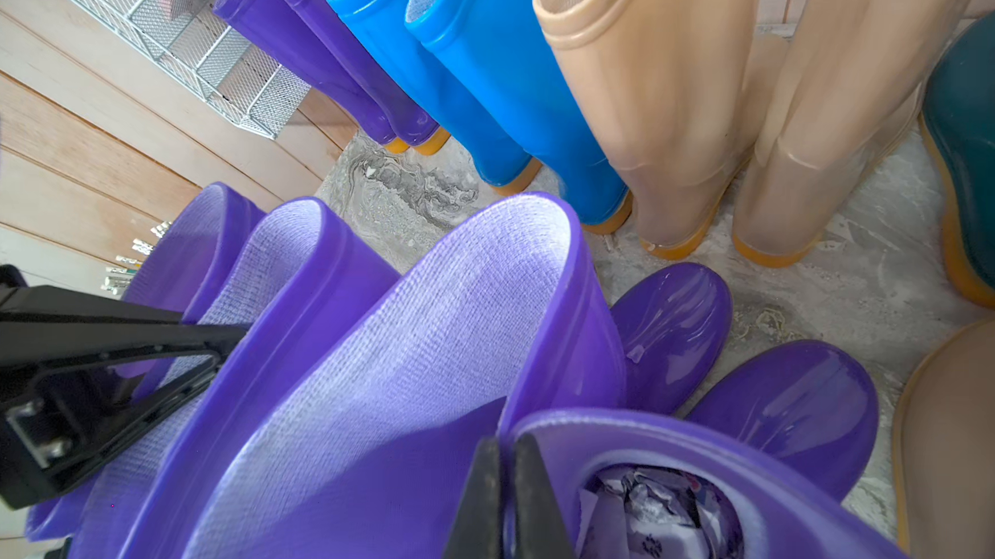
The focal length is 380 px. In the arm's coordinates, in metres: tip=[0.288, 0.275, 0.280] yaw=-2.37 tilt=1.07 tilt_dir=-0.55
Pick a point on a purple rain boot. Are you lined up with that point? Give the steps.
Purple rain boot: at (795, 403)
Where the gripper would land if lowered vertically: (511, 459)
Offset right in the image ~ 0.104 m
Offset up in the image ~ 0.041 m
Image right, in the arm's axes = (cos(yaw), sin(yaw)) = (cos(-2.37), sin(-2.37)) = (-0.717, -0.697)
Image up, in the arm's axes = (-sin(yaw), cos(yaw)) = (0.697, -0.717)
Move = offset right * image right + offset up * image up = 0.104 * (-0.717, -0.697) + 0.041 * (0.697, -0.717) = (-0.046, -0.102) m
Target = tip + move = (0.288, 0.275) + (-0.046, -0.102) = (0.242, 0.173) m
Distance to move = sqrt((-0.046)**2 + (-0.102)**2) = 0.112 m
Lined up (within 0.02 m)? 0.112 >= 0.02, so no
